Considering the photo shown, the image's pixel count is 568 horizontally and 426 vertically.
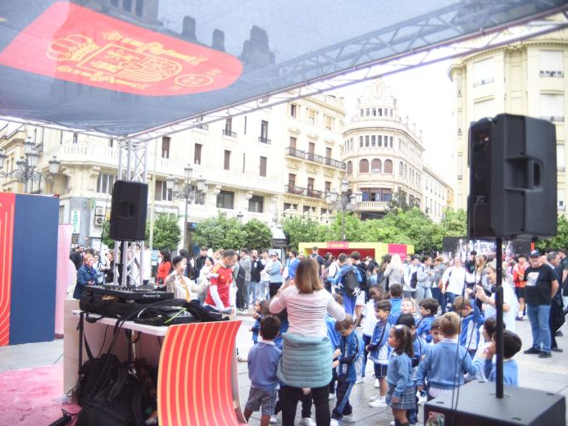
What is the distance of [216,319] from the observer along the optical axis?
13.2ft

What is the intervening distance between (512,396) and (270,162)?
123 ft

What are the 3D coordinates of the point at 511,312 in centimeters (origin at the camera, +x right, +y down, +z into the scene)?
(320, 141, 679)

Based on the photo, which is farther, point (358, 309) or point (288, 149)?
point (288, 149)

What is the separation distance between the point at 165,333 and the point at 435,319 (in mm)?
2922

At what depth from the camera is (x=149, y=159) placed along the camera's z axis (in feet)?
97.2

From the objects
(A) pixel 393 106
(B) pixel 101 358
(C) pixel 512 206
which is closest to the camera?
(C) pixel 512 206

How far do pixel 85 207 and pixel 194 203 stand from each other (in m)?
7.46

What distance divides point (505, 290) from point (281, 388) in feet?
12.7

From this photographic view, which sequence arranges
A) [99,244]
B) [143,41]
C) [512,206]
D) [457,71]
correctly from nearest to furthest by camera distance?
[512,206] < [143,41] < [99,244] < [457,71]

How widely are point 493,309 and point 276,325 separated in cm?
406

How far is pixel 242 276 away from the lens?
13.4m

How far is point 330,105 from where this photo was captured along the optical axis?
4539cm

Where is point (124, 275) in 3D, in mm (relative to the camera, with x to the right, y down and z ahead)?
(-2431, 959, 7187)

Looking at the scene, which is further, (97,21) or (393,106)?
(393,106)

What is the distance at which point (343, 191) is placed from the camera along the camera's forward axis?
74.2 feet

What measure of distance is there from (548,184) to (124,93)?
5681 millimetres

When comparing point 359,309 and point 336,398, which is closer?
point 336,398

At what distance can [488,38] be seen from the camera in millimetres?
5376

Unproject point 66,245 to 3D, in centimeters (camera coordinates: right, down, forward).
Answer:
(-424, 63, 915)

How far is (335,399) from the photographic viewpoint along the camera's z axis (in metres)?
5.39

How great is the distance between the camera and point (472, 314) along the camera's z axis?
682 cm

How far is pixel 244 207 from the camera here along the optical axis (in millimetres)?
36899
